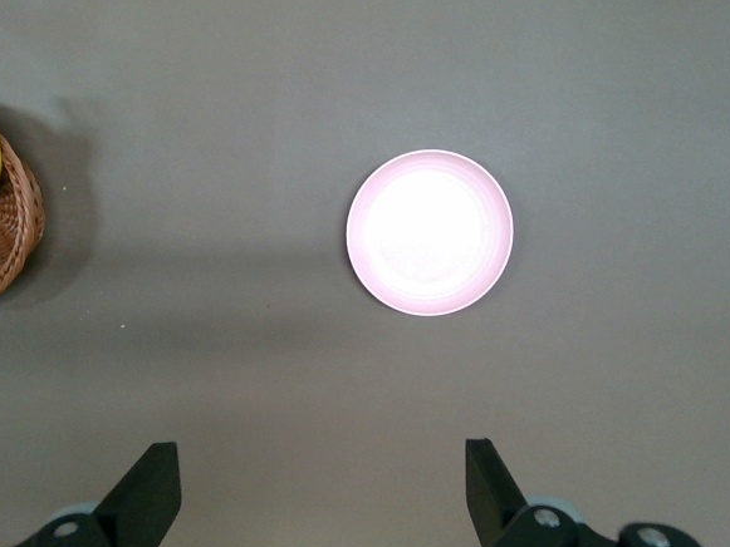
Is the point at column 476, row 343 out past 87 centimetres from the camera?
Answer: No
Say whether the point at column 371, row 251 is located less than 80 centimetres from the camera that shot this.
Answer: Yes
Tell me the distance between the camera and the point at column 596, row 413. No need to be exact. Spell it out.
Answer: Sixty-three centimetres
